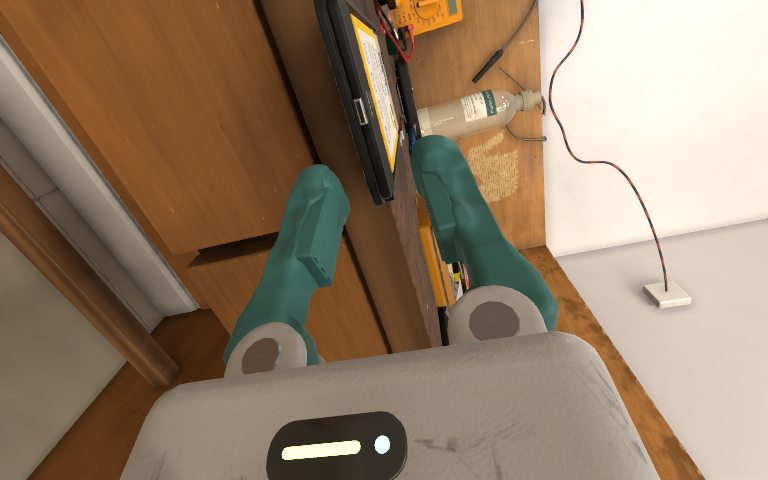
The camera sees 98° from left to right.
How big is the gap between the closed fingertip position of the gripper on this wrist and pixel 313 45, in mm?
65

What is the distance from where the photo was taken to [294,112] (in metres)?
0.15

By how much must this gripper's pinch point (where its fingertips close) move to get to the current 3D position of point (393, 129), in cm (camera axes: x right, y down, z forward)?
(0.8, -4.0, 6.9)

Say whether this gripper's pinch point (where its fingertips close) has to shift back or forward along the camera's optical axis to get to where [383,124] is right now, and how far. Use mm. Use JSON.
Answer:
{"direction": "forward", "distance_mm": 24}

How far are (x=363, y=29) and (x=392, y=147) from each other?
51 mm

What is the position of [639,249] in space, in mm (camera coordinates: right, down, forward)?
(549, 20, 719)

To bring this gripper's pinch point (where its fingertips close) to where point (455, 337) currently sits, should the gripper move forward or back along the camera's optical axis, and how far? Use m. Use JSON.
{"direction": "back", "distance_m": 0.056}

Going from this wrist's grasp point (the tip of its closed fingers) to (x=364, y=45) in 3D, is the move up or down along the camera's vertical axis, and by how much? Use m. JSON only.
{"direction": "up", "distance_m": 0.057}

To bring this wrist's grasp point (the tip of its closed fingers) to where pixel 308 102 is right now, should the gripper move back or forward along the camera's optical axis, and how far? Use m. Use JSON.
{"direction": "forward", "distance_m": 0.028}

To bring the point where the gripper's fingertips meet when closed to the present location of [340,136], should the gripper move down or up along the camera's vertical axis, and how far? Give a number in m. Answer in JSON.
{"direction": "up", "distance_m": 0.026}

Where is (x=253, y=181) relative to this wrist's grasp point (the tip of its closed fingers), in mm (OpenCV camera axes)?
(-65, -8, 50)

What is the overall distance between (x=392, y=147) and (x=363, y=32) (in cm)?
5.0

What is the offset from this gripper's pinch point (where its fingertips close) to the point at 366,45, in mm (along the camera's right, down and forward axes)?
(-5, -61, 22)

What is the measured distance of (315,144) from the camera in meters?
0.16

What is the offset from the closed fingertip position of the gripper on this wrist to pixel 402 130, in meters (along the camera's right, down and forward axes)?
(0.021, -0.086, 0.211)

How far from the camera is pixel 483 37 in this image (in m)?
0.54

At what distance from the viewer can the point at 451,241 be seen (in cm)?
9.0

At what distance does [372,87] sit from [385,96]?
5.2 centimetres

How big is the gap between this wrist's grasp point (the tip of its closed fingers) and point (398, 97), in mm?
372

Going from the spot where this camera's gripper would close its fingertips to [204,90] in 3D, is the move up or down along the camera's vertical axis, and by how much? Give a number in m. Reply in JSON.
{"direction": "up", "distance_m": 0.044}
